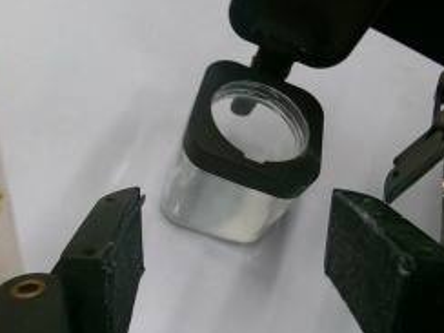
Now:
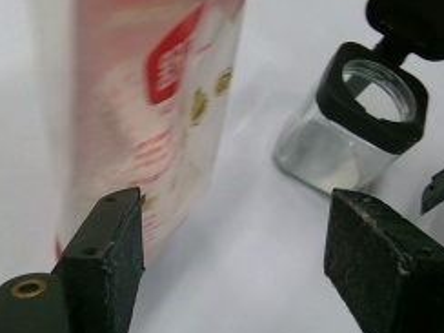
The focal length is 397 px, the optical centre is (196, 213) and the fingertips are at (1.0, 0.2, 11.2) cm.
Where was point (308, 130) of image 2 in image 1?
[187, 180]
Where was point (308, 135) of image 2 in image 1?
[192, 184]
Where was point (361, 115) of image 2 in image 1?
[239, 163]
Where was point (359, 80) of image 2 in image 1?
[241, 103]
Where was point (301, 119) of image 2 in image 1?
[178, 166]
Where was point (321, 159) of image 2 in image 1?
[215, 205]
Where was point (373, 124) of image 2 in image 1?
[257, 171]
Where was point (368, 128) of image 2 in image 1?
[252, 175]
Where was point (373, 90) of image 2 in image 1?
[260, 112]
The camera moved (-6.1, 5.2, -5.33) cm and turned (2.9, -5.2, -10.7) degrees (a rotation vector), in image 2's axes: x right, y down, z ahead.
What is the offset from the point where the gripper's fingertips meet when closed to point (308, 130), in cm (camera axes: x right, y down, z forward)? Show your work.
Match in image 1: (187, 180)
Lens distortion: small
Corrected for the turn = (187, 180) rotated by (-2.9, 5.2, 10.7) degrees = (227, 202)
Shift in x = 227 − 308 = -81 px
Pixels from centre = 227 − 196 = 31 px
Depth = (focal length × move right − pixels from centre × move ahead) ÷ shift = (397 × (-6.1) − 31 × (-5.33)) ÷ (-81) = (-2421.7 − (-165.23)) ÷ (-81) = -2256.47 ÷ (-81) = 27.9 cm
Right of the camera = (x − centre x) × depth ÷ focal length = (308 − 196) × 27.9 ÷ 397 = 7.9 cm
Down from the camera = (y − centre y) × depth ÷ focal length = (130 − 213) × 27.9 ÷ 397 = -5.8 cm
Offset = (right, down, depth) − fingertips = (7.9, -5.8, 27.9) − (1.0, 0.2, 11.2) = (6.9, -6.0, 16.7) cm
Is that point where the fingertips would close? no
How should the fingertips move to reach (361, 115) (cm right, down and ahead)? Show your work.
Match in image 1: (239, 163)
Lens distortion: small
Corrected for the turn = (239, 163) rotated by (-2.9, 5.2, 10.7) degrees = (282, 195)
Shift in y = 195 − 115 = 80 px
Pixels from centre = 195 − 213 = -18 px
Depth = (focal length × move down − pixels from centre × move ahead) ÷ shift = (397 × 5.2 − (-18) × (-5.33)) ÷ 80 = (2064.4 − 95.94) ÷ 80 = 1968.46 ÷ 80 = 24.6 cm
Right of the camera = (x − centre x) × depth ÷ focal length = (361 − 196) × 24.6 ÷ 397 = 10.2 cm
Down from the camera = (y − centre y) × depth ÷ focal length = (115 − 213) × 24.6 ÷ 397 = -6.1 cm
Offset = (right, down, depth) − fingertips = (10.2, -6.1, 24.6) − (1.0, 0.2, 11.2) = (9.2, -6.3, 13.4) cm
Is that point where the fingertips would close? no
